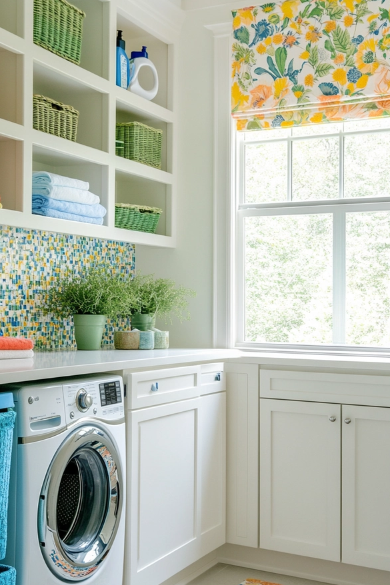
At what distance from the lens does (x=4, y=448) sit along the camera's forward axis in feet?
5.88

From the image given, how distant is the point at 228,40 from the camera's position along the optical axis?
3.52 metres

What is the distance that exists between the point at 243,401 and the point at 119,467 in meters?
0.91

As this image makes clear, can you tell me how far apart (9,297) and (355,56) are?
6.36 feet

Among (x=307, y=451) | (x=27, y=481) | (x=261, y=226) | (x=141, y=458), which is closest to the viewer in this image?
(x=27, y=481)

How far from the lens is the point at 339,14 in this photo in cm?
321

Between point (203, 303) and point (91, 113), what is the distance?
112 centimetres

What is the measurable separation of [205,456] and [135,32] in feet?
7.08

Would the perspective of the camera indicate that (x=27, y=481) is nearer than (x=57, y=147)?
Yes

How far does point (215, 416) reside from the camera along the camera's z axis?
3036 millimetres

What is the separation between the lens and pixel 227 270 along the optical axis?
3501 mm

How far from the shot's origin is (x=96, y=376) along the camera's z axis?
2358 millimetres

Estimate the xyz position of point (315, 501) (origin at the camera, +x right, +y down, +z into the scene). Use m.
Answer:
(0.52, 0.90, 2.91)

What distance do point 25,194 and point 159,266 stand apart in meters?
1.25

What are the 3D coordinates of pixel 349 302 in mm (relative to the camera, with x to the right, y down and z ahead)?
(758, 51, 3324)

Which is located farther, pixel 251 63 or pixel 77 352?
pixel 251 63

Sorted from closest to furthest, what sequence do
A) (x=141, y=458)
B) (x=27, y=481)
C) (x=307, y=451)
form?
(x=27, y=481), (x=141, y=458), (x=307, y=451)

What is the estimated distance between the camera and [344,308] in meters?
3.32

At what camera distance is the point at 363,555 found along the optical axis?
2.79 metres

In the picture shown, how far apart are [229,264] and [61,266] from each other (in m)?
0.89

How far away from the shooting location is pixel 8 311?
9.09 feet

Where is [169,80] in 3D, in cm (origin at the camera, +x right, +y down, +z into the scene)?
(-14, -114, 362)

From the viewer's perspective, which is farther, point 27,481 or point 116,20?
point 116,20
